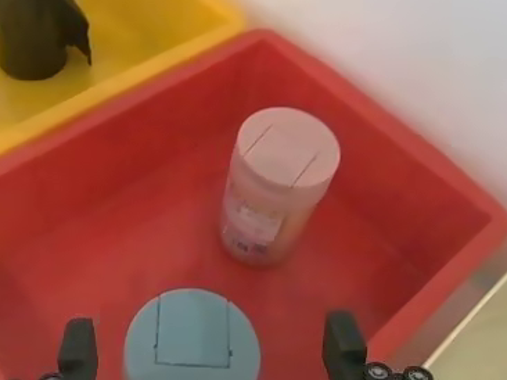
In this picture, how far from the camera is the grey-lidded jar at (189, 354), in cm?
19.4
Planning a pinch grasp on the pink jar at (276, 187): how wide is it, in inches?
1.8
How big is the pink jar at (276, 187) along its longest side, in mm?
87
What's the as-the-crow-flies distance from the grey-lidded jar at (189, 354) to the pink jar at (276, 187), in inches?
3.6
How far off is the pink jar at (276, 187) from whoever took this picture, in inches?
9.7
